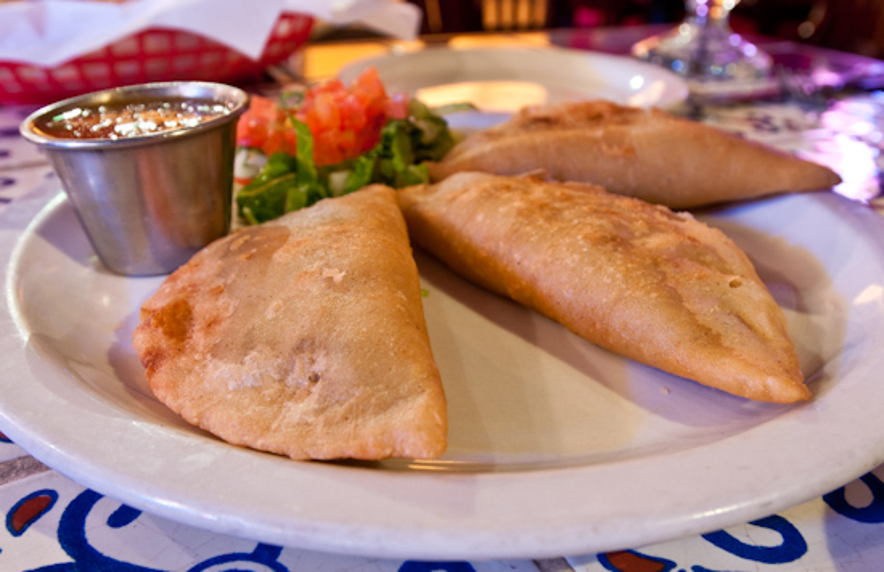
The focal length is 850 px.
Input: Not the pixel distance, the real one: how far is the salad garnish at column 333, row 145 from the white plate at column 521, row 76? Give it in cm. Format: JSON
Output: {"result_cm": 17.9}
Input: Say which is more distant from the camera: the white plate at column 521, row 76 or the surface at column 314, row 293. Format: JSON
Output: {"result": "white plate at column 521, row 76"}
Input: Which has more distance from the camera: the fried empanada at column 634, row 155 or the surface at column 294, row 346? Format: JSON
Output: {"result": "fried empanada at column 634, row 155"}
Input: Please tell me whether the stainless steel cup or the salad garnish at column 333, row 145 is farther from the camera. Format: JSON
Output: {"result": "salad garnish"}
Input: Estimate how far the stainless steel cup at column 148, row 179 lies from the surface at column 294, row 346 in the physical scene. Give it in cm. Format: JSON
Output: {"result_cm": 8.0}
